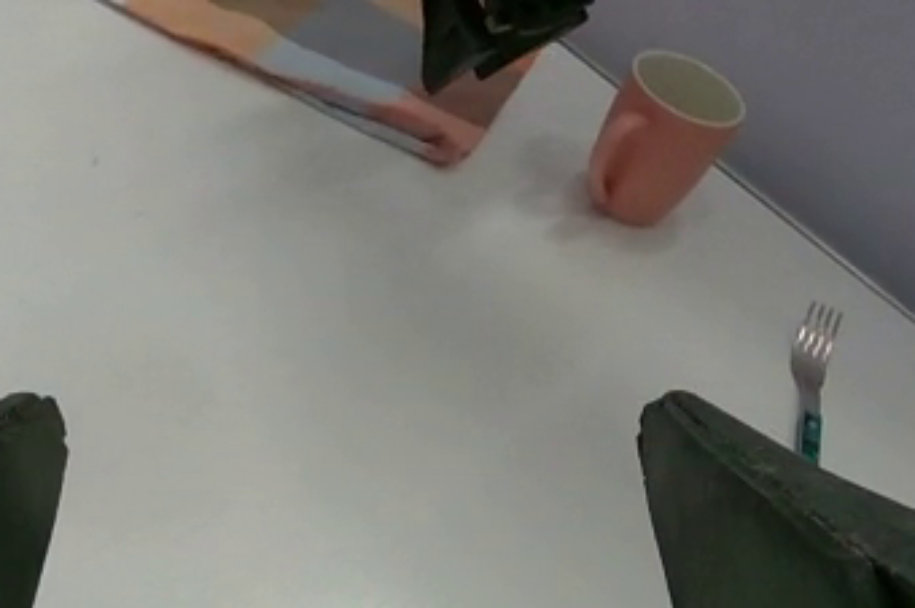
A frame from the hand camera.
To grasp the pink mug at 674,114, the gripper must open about 74mm.
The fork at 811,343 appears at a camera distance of 694mm.
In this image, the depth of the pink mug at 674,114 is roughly 664mm.
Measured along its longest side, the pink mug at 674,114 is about 120mm.
